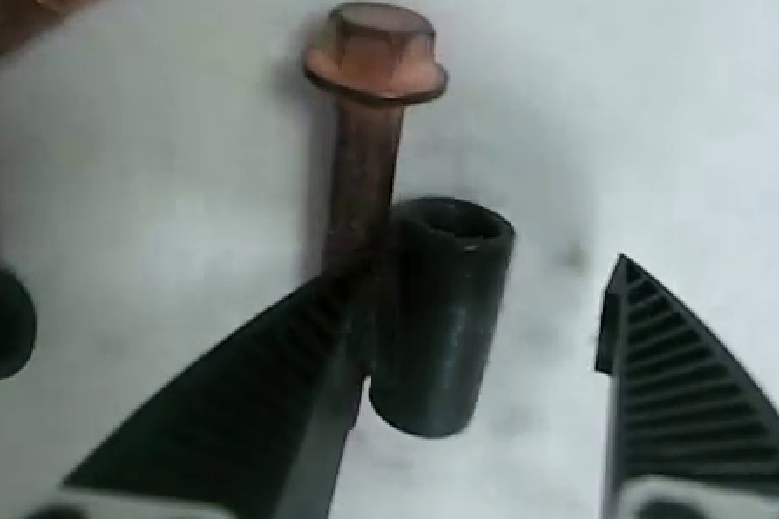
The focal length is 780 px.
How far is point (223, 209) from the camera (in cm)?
14.3
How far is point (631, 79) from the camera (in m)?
0.13
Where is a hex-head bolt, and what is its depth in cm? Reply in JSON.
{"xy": [372, 80], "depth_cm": 12.1}
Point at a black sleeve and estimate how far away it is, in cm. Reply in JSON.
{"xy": [443, 312], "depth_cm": 12.5}
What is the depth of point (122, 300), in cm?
15.1
